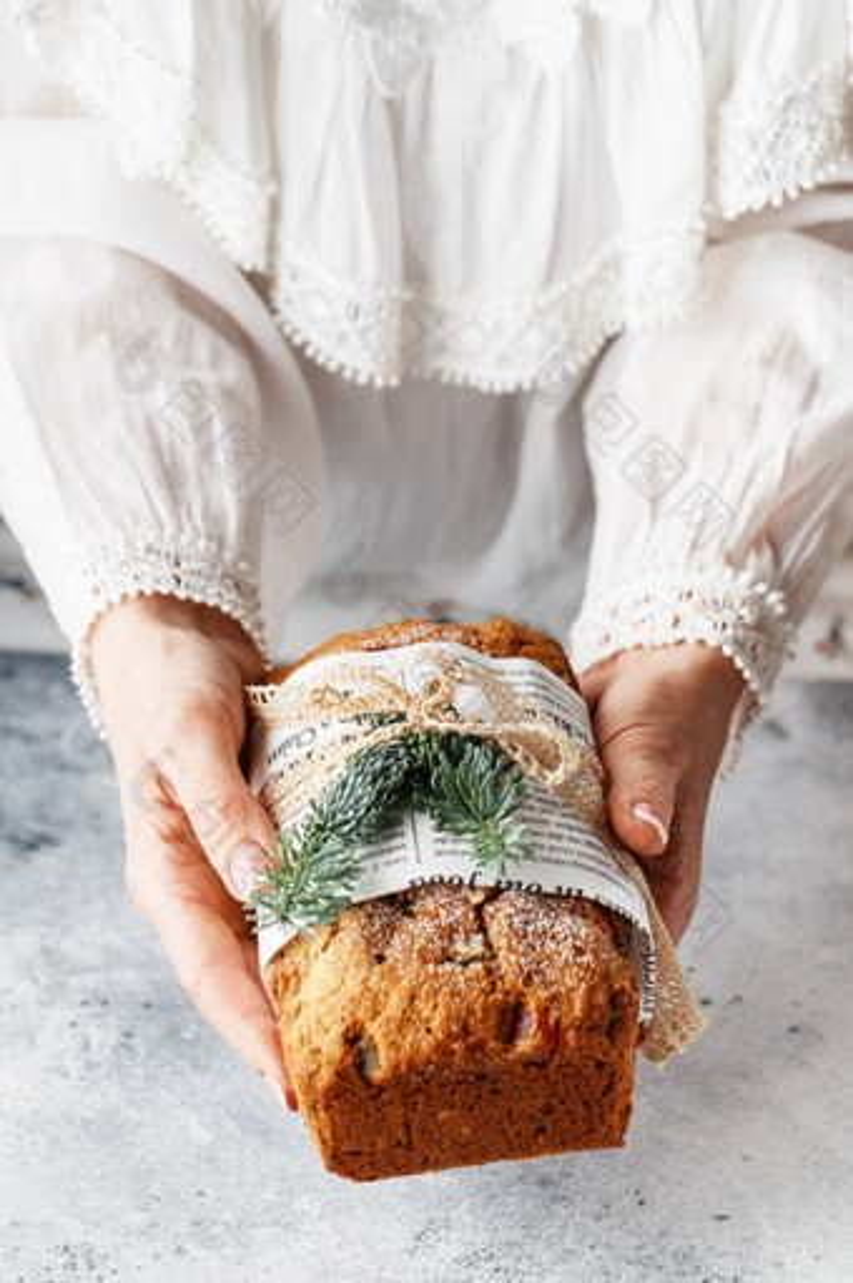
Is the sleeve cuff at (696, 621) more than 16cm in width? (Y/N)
N
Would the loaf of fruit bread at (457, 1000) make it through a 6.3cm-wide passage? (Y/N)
N
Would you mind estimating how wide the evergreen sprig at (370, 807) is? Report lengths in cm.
Something like 5.3cm.
